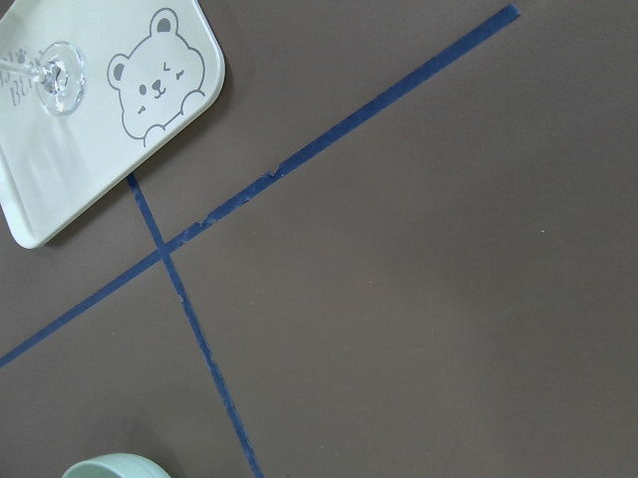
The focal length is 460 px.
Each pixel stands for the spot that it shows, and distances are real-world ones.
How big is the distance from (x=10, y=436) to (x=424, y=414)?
0.496m

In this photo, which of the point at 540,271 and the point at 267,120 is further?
the point at 267,120

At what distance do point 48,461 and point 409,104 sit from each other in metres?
0.529

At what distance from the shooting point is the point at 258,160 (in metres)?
0.359

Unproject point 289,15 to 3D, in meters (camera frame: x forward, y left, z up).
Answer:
(0.339, 0.023, 0.163)

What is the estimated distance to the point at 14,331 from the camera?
515 mm

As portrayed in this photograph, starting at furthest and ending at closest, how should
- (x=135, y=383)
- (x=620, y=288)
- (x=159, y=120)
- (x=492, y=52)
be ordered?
(x=135, y=383) > (x=159, y=120) > (x=492, y=52) > (x=620, y=288)

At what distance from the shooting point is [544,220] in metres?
0.275

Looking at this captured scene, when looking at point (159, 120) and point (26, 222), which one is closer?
point (159, 120)

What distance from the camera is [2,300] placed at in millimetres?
522

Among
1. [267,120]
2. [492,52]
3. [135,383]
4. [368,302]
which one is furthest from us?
[135,383]

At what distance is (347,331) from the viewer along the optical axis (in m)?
0.336

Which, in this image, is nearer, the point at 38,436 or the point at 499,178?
the point at 499,178

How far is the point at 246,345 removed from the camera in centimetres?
37.6

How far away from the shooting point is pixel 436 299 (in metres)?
0.306

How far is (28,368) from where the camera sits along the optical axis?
50.8 centimetres

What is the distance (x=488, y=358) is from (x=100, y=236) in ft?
1.185

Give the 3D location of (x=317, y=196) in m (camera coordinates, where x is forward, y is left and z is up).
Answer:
(0.339, 0.002, 0.030)

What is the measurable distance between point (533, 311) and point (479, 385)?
0.060 metres

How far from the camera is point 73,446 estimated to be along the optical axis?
0.483 m

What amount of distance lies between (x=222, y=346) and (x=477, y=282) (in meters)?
0.213

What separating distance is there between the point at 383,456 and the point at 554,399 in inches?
4.89

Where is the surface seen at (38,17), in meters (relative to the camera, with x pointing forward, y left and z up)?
(0.457, 0.281, 0.220)
